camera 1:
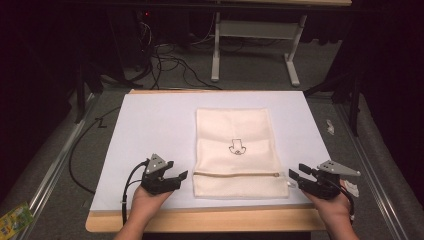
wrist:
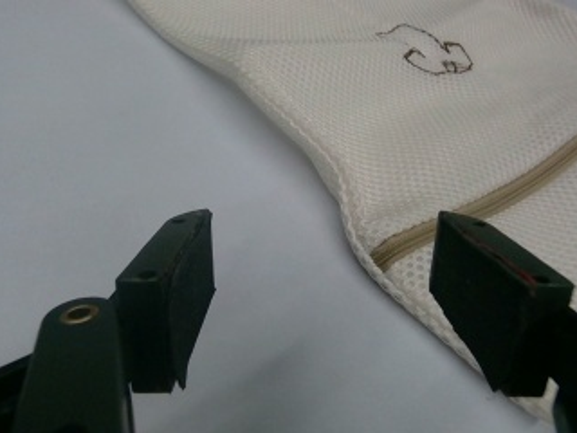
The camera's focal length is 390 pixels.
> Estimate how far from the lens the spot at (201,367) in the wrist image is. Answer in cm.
13.6
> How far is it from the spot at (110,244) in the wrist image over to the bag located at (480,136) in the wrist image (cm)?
20.8
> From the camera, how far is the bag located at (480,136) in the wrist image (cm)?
23.1
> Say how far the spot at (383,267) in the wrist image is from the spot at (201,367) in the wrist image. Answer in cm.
8.4
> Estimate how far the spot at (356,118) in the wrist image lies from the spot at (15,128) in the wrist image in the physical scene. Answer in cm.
17.5
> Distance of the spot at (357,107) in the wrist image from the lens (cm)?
22.7
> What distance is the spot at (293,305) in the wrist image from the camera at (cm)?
15.4
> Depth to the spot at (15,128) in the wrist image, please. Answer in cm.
18.8
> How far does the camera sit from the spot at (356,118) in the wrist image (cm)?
22.1
